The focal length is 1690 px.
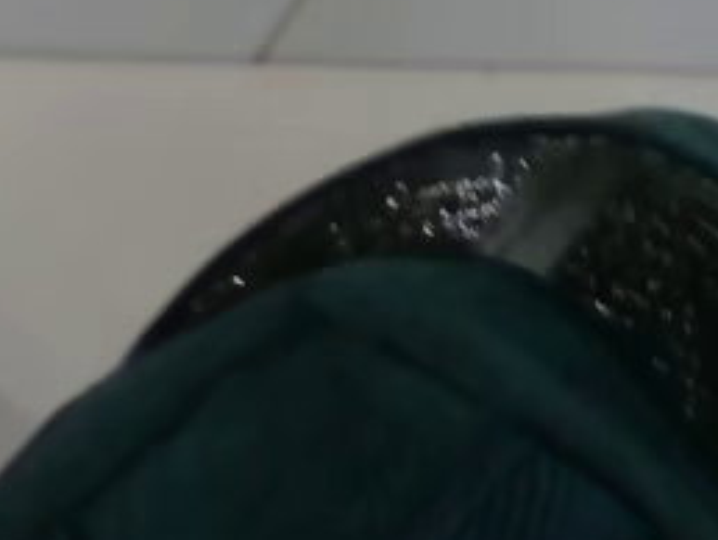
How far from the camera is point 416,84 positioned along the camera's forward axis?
55.6 centimetres

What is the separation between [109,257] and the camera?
0.431 metres

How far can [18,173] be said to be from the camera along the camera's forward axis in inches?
17.05

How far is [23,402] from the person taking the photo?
387mm

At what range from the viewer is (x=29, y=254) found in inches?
16.41

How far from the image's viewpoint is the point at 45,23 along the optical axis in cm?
45.5

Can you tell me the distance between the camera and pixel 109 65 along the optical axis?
18.94 inches

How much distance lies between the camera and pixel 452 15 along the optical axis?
0.542 metres
